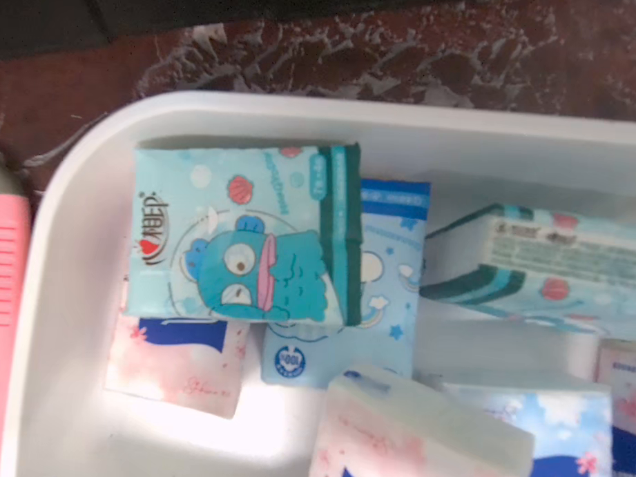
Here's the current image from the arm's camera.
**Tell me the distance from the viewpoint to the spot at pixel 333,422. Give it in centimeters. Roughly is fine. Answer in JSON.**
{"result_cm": 15}

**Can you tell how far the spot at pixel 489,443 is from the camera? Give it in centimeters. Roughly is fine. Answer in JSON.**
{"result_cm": 14}

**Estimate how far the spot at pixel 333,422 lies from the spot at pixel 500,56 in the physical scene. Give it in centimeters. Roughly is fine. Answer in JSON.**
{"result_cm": 16}

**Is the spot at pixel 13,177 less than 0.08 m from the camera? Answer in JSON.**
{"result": false}

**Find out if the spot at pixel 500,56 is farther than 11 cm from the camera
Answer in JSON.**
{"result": true}

